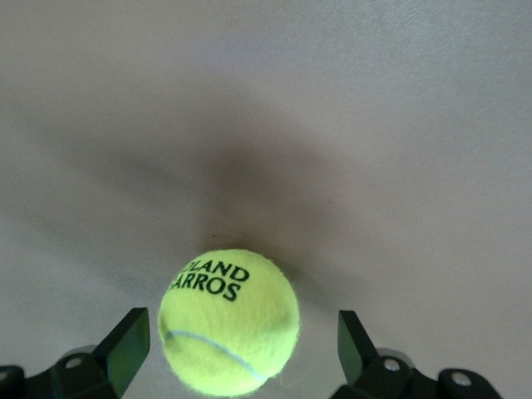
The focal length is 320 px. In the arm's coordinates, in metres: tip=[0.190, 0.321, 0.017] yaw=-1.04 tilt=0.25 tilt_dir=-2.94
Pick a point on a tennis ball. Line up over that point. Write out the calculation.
Tennis ball: at (229, 319)
Where the gripper would land: (246, 317)
Error right in the picture ≈ -0.003 m
Error up in the picture ≈ 0.025 m
Picture right, in the arm's axes = (cos(yaw), sin(yaw)) = (cos(-1.04), sin(-1.04)) = (0.506, -0.862)
Picture up, in the arm's axes = (-sin(yaw), cos(yaw)) = (0.862, 0.506)
Move = error right × picture right + error up × picture up = -0.003 × (0.506, -0.862) + 0.025 × (0.862, 0.506) = (0.020, 0.015) m
Goal = tip + move = (0.190, 0.321) + (0.020, 0.015) = (0.210, 0.336) m
Distance to move = √(0.020² + 0.015²) = 0.025 m
Lined up before the move (within 0.02 m)? 0.025 ≥ 0.02, so no
